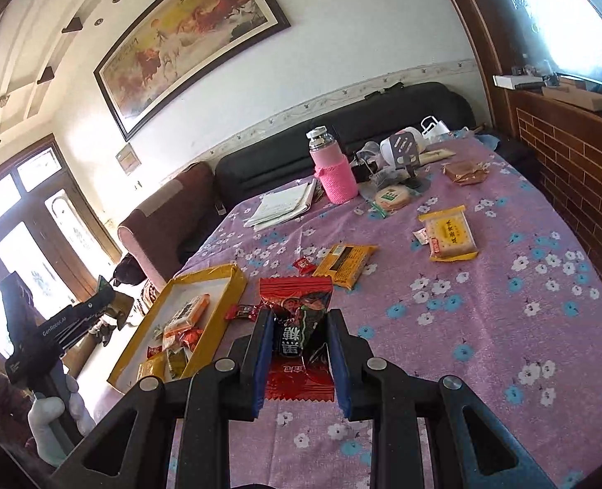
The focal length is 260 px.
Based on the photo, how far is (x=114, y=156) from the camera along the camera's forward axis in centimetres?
214.1

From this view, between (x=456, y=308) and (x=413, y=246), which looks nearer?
(x=456, y=308)

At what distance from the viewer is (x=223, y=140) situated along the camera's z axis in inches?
74.73

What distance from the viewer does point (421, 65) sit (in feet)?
4.179

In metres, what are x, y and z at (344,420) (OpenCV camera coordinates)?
(0.045, 0.179, 0.213)

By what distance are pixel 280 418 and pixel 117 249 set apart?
364.8cm

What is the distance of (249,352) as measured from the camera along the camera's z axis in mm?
86

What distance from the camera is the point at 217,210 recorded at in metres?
1.840

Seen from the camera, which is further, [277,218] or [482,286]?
[277,218]

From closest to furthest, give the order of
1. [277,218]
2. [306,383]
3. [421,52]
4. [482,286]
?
[306,383]
[482,286]
[277,218]
[421,52]

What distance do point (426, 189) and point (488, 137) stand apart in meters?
0.928

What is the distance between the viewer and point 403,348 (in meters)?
0.256

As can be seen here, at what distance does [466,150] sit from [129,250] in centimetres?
176.1

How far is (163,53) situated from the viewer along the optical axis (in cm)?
144.8

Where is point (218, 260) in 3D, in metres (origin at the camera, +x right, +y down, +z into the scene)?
(-0.201, 0.038, 0.605)

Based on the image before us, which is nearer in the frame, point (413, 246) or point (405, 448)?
point (405, 448)

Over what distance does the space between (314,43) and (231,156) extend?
3.423ft

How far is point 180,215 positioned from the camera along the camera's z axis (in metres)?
1.637

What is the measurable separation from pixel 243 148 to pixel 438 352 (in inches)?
74.14

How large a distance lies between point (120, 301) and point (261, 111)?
181.1cm

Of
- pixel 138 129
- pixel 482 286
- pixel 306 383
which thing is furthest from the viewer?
pixel 138 129

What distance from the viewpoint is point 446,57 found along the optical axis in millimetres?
1177

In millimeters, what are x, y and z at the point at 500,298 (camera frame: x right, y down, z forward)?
(238, 63, 230)
